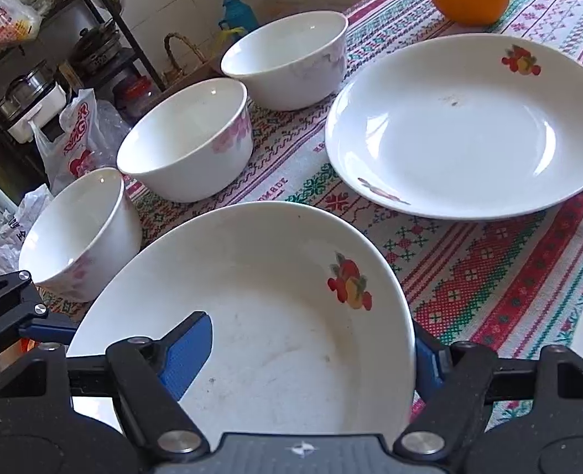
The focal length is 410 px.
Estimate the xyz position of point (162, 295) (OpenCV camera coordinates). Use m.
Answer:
(-0.063, 0.028, 0.194)

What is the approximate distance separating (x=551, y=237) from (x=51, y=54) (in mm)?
1775

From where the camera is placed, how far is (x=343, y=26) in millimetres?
307

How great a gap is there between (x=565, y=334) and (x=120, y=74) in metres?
1.731

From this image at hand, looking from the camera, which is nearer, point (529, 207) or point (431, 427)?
point (431, 427)

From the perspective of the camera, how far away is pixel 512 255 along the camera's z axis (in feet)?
0.615

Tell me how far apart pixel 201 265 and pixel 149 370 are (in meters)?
0.114

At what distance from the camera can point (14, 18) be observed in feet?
2.969

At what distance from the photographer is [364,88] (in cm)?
27.5

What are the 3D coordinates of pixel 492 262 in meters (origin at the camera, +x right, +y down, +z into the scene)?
(0.101, 0.013, 0.190)

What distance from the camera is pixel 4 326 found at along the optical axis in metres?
0.186

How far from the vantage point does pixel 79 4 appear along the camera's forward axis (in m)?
1.329

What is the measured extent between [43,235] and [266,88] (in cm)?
21.9

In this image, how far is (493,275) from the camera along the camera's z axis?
0.186 metres

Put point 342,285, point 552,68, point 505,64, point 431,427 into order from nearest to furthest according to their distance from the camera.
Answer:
point 431,427, point 342,285, point 552,68, point 505,64

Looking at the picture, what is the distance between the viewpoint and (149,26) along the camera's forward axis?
1.543 meters

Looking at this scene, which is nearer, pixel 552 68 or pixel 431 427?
pixel 431 427

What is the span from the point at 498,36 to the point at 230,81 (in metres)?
0.208

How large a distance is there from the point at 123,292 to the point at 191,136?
180 millimetres

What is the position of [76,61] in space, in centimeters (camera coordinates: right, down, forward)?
(-82.3, -65.8, 131.1)

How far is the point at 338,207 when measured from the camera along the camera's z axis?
0.255 meters

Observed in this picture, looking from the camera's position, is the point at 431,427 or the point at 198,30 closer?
the point at 431,427

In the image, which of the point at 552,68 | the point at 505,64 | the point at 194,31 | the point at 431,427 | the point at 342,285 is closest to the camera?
the point at 431,427
